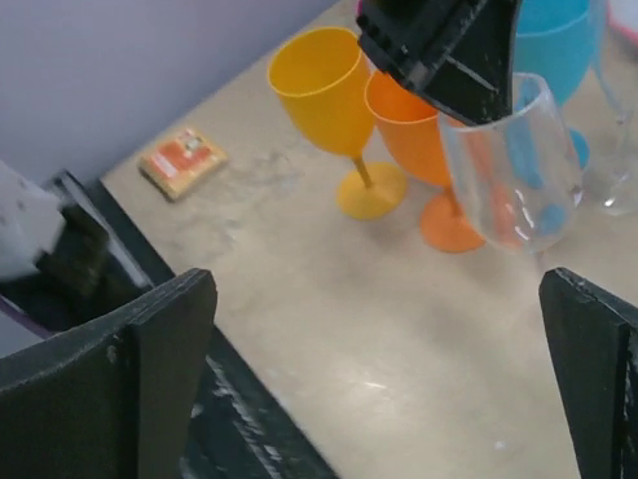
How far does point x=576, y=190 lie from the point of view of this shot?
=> 0.306 m
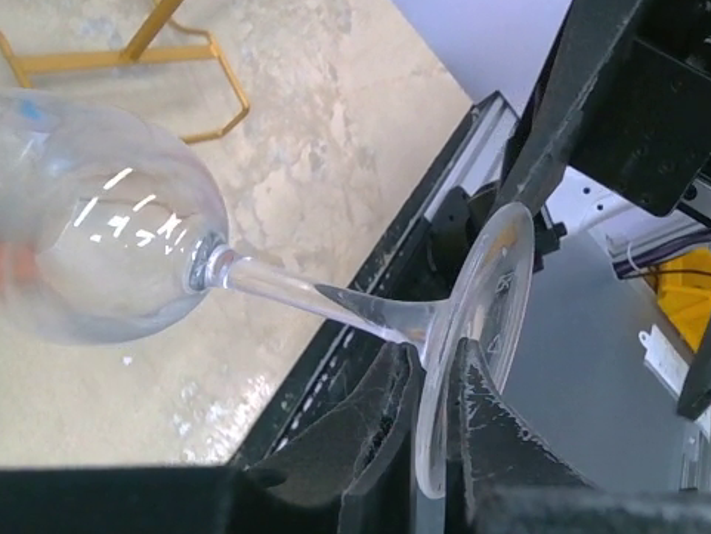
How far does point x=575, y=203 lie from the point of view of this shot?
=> 0.519 m
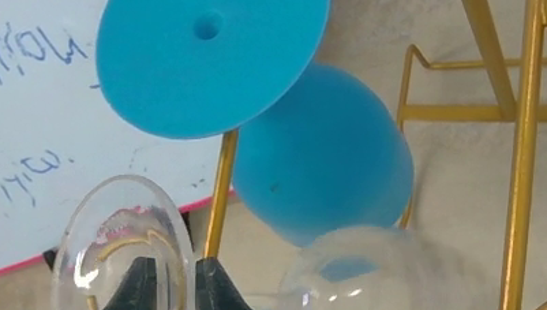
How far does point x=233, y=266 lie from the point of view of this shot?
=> 0.539 m
